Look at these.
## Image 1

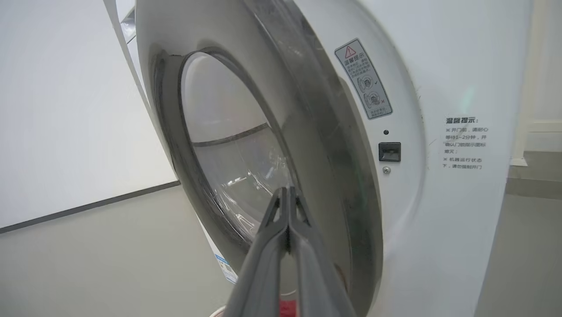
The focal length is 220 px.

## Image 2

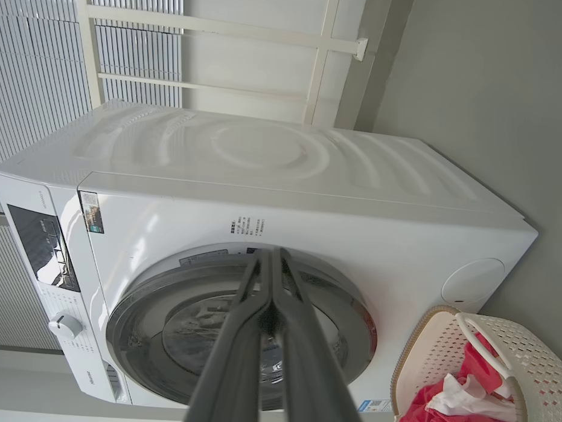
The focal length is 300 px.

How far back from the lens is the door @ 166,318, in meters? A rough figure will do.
Roughly 0.44 m
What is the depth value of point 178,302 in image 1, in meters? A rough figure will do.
Roughly 0.69 m
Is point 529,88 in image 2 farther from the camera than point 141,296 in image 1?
No
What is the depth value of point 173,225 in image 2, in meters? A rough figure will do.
Roughly 0.39 m
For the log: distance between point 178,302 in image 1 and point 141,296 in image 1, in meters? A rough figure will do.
Roughly 0.13 m
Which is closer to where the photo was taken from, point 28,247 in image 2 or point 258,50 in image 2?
Point 28,247 in image 2
